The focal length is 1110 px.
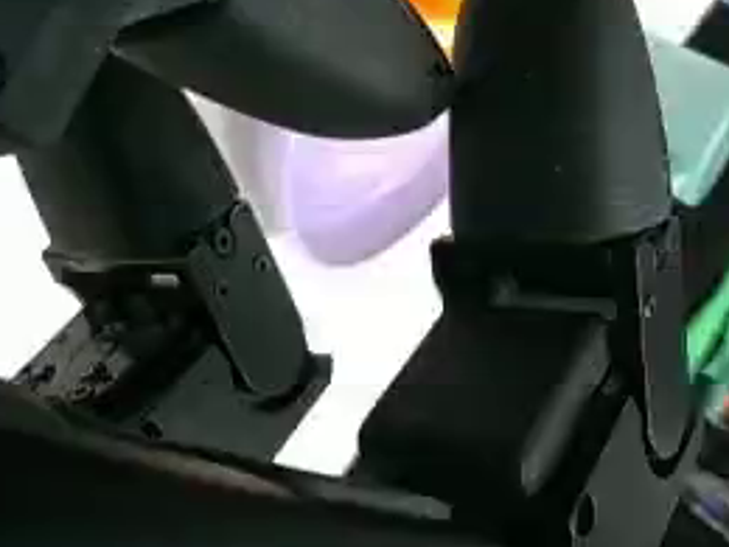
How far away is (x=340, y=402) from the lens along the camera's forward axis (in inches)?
21.71

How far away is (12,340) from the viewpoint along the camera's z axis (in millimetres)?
300

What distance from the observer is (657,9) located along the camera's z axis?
2.316ft

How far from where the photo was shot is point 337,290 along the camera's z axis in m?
0.479

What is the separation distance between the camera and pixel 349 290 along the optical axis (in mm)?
489

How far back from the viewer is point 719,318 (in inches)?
42.30

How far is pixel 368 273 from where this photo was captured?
499mm
